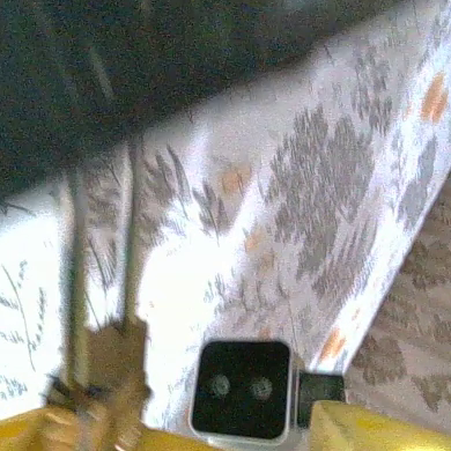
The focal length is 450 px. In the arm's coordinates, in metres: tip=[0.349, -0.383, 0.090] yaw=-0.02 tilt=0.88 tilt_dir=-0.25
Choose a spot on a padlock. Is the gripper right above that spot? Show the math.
Padlock: at (242, 389)
Spot straight below the gripper: (3, 291)
Offset right in the image ~ 0.062 m
Offset up in the image ~ -0.070 m
Image right, in the arm's axes = (cos(yaw), sin(yaw)) = (cos(-0.02), sin(-0.02)) = (1.000, -0.020)
Image up, in the arm's axes = (-sin(yaw), cos(yaw)) = (0.020, 1.000)
Move = offset right * image right + offset up * image up = 0.062 * (1.000, -0.020) + (-0.070) * (0.020, 1.000) = (0.061, -0.071) m
Goal = tip + move = (0.349, -0.383) + (0.061, -0.071) = (0.410, -0.454) m
Distance to move = sqrt(0.061**2 + (-0.071)**2) = 0.094 m
Lined up (within 0.02 m)? 0.094 >= 0.02, so no
